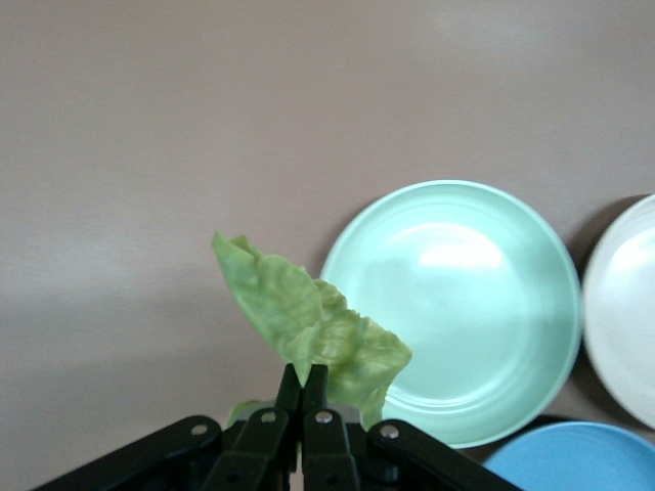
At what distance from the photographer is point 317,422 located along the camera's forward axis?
114 millimetres

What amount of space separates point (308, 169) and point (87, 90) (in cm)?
18.3

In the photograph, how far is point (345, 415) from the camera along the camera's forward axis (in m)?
0.130

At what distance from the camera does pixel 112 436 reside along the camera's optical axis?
0.984ft

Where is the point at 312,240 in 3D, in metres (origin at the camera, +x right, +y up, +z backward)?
(-0.014, 0.007, -0.312)

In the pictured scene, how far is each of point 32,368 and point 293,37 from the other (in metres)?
0.327

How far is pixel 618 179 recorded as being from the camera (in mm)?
325

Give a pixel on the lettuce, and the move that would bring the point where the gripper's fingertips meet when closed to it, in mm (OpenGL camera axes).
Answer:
[308,326], offset (1, 30, -4)

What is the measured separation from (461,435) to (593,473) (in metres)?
0.116

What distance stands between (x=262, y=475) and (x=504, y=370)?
0.885 feet

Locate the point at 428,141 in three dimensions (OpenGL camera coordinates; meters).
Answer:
(0.079, 0.087, -0.319)

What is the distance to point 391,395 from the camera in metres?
0.297

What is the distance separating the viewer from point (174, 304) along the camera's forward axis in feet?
1.002

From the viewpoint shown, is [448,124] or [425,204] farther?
[448,124]

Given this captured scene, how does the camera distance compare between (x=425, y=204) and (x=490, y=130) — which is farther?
(x=490, y=130)

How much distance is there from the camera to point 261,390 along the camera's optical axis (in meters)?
0.307

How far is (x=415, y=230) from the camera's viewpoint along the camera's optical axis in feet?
1.003
